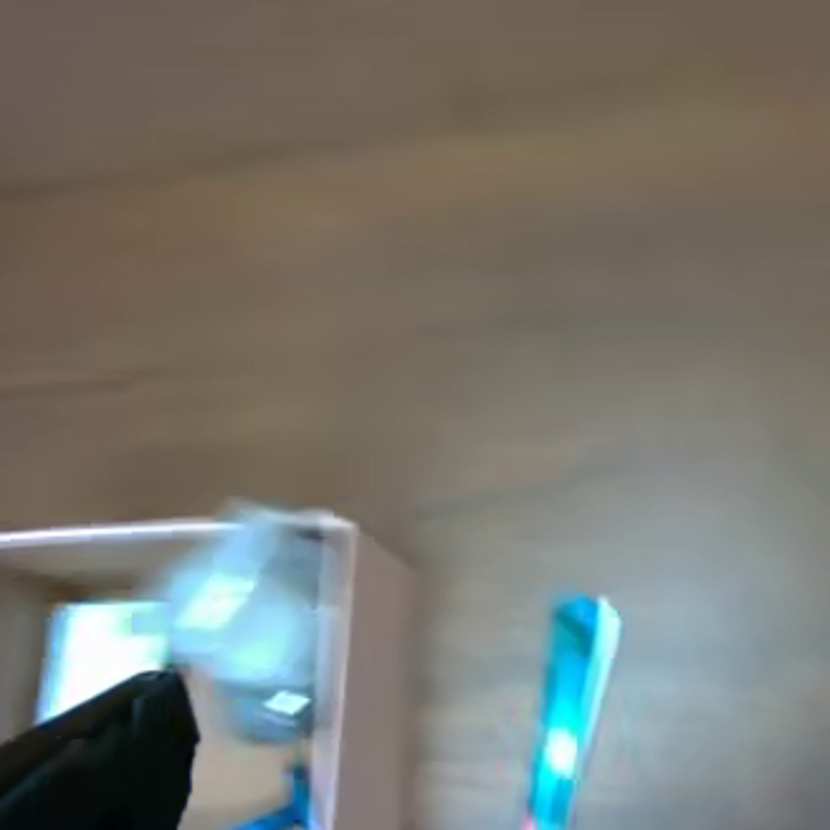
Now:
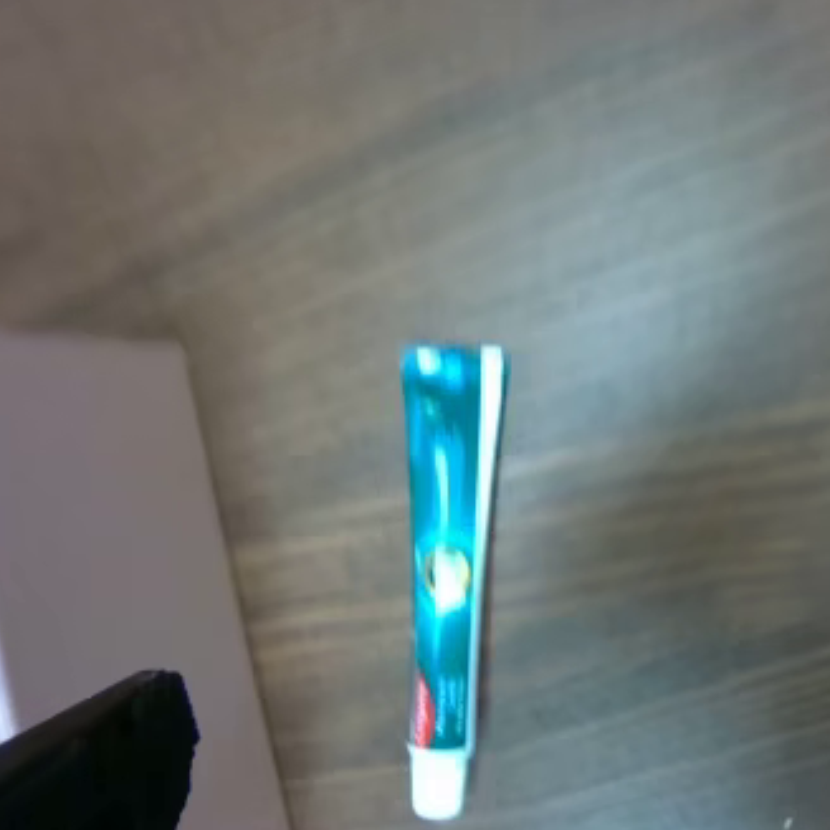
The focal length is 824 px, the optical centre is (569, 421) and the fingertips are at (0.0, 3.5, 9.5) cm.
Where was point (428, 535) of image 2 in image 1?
[554, 718]
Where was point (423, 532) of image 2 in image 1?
[551, 716]
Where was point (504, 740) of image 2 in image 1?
out of view
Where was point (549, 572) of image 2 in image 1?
[627, 768]
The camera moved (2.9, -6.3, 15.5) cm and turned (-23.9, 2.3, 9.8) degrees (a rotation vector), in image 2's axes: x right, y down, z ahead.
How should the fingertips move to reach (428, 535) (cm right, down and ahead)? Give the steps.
Match in image 1: (554, 718)
Lens distortion: small
Corrected for the turn = (554, 718) rotated by (23.9, -2.3, -9.8) degrees = (542, 365)
Parallax in y = 365 - 535 = -170 px
Pixels from centre = 365 - 421 = -56 px
Depth = (focal length × move down - pixels from centre × move ahead) / parallax = (824 × (-6.3) - (-56) × 15.5) / (-170) = (-5191.2 - (-868)) / (-170) = -4323.2 / (-170) = 25.4 cm
Right of the camera = (x - centre x) × depth / focal length = (428 - 569) × 25.4 / 824 = -4.3 cm
Down from the camera = (y - centre y) × depth / focal length = (535 - 421) × 25.4 / 824 = 3.5 cm
Offset = (right, down, depth) - fingertips = (-4.3, 3.5, 25.4) - (0.0, 3.5, 9.5) = (-4.3, 0.0, 15.9) cm
Between the fingers? no
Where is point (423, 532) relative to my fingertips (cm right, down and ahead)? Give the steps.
Match in image 1: (551, 716)
Lens distortion: small
Corrected for the turn = (551, 716) rotated by (23.9, -2.3, -9.8) degrees = (539, 364)
Parallax in y = 364 - 532 = -168 px
Pixels from centre = 364 - 421 = -57 px
Depth = (focal length × move down - pixels from centre × move ahead) / parallax = (824 × (-6.3) - (-57) × 15.5) / (-168) = (-5191.2 - (-883.5)) / (-168) = -4307.7 / (-168) = 25.6 cm
Right of the camera = (x - centre x) × depth / focal length = (423 - 569) × 25.6 / 824 = -4.5 cm
Down from the camera = (y - centre y) × depth / focal length = (532 - 421) × 25.6 / 824 = 3.4 cm
Offset = (right, down, depth) - fingertips = (-4.5, 3.4, 25.6) - (0.0, 3.5, 9.5) = (-4.5, -0.1, 16.1) cm
Between the fingers? no
